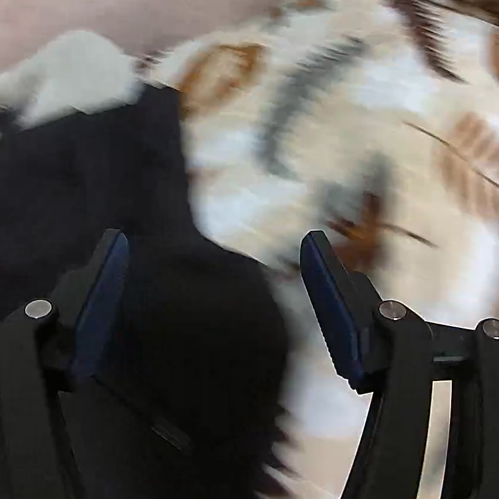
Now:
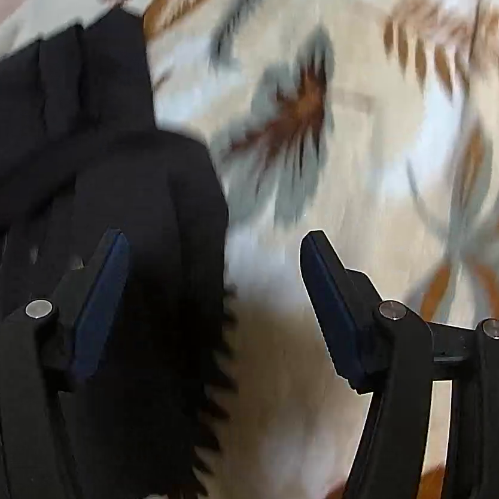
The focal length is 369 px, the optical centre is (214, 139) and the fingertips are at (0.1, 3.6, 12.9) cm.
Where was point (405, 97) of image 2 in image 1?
[452, 229]
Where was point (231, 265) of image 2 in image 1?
[289, 389]
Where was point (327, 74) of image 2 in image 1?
[380, 197]
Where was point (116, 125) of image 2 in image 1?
[160, 231]
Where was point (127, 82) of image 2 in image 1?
[168, 175]
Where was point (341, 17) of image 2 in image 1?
[394, 131]
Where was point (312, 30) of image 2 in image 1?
[365, 143]
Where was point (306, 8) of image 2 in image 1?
[358, 115]
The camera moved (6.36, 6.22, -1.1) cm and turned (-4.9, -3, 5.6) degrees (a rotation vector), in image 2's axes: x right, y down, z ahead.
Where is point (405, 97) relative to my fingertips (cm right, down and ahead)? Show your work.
In image 1: (452, 229)
Lens distortion: too large to triangulate
Depth by eye ~ 23.7 cm
Right of the camera ~ 13.6 cm
Down from the camera ~ -3.0 cm
From the fingertips = (right, down, depth) - fingertips = (13.6, -3.0, 23.7) - (0.1, 3.6, 12.9) = (13.5, -6.6, 10.8) cm
Would the fingertips close on that exact spot? no
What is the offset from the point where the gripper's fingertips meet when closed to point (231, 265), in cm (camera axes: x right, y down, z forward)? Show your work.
In image 1: (289, 389)
Lens distortion: too large to triangulate
Depth by eye ~ 22.8 cm
Right of the camera ~ 1.1 cm
Down from the camera ~ 8.1 cm
From the fingertips = (right, down, depth) - fingertips = (1.1, 8.1, 22.8) - (0.1, 3.6, 12.9) = (1.0, 4.5, 9.9) cm
Would the fingertips close on that exact spot? no
